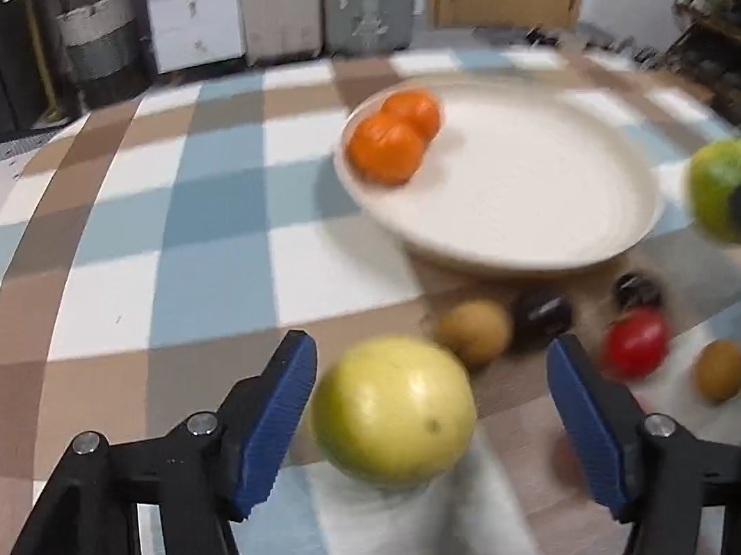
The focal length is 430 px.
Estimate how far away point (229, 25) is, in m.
1.425
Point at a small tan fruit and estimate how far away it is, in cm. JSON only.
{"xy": [475, 329], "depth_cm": 17.6}
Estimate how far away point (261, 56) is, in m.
1.551
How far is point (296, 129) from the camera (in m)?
0.335
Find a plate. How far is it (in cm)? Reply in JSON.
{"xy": [525, 181], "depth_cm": 29.0}
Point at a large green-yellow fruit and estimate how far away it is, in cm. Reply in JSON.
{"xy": [394, 414], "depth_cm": 10.6}
